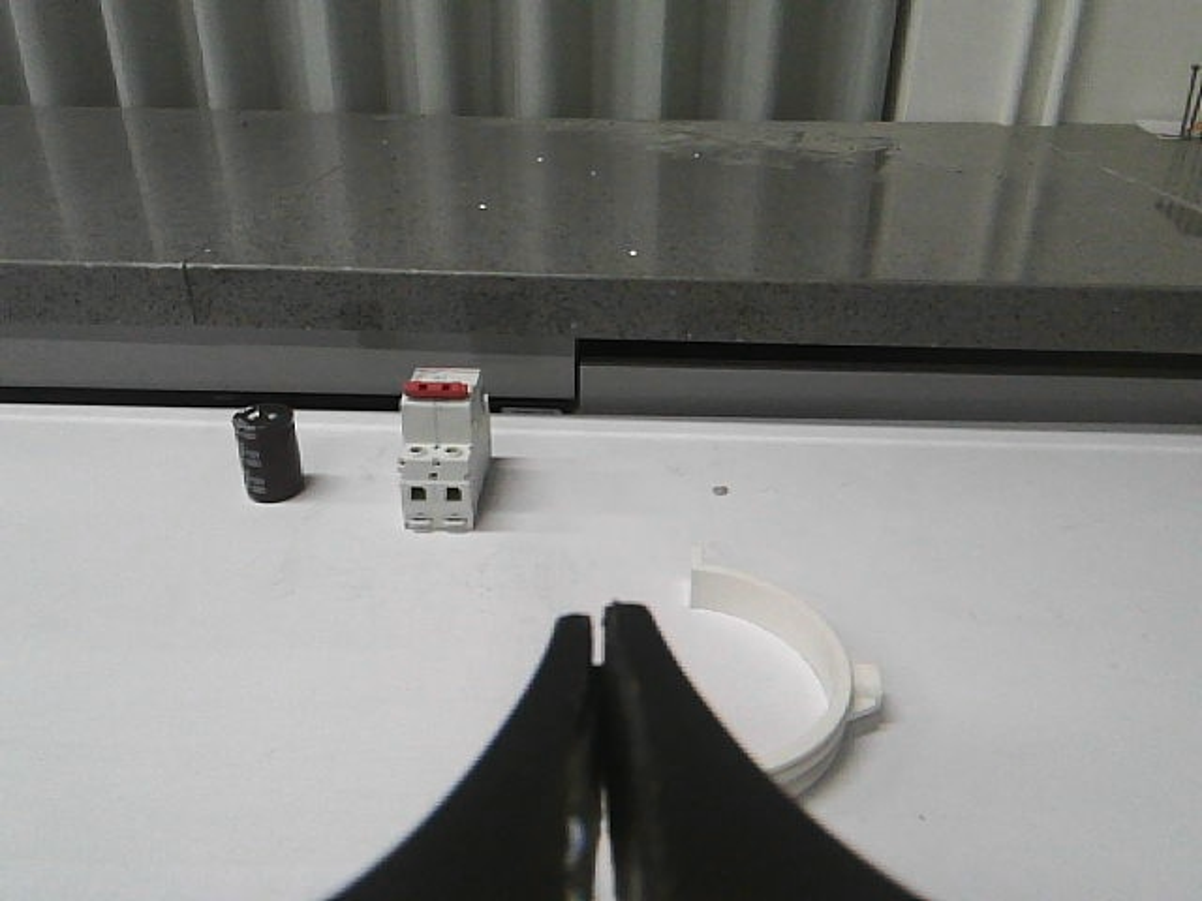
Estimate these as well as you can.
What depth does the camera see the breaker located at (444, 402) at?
45.6 centimetres

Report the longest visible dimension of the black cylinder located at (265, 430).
5.2 centimetres

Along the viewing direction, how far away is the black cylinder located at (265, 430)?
47.8 centimetres

